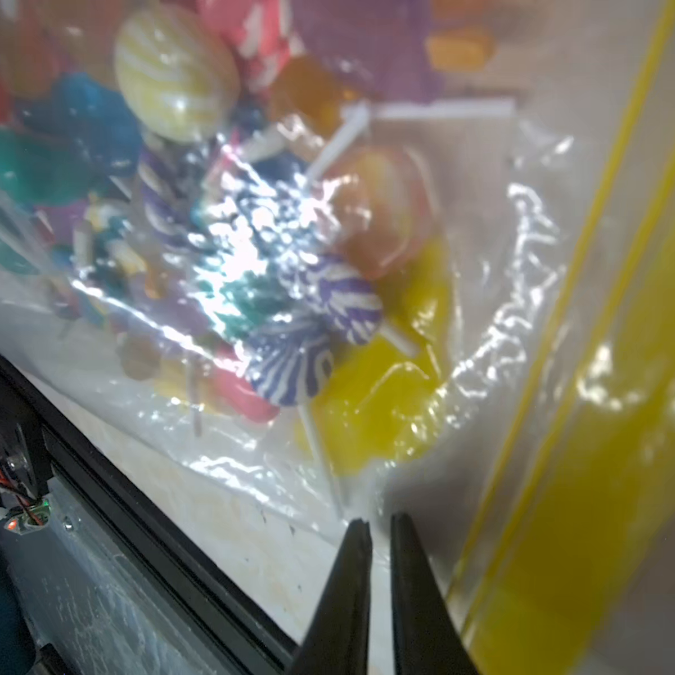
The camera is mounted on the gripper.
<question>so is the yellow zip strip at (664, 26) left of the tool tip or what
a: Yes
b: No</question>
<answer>b</answer>
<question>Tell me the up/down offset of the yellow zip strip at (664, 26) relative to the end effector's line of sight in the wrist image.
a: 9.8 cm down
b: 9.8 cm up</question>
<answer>b</answer>
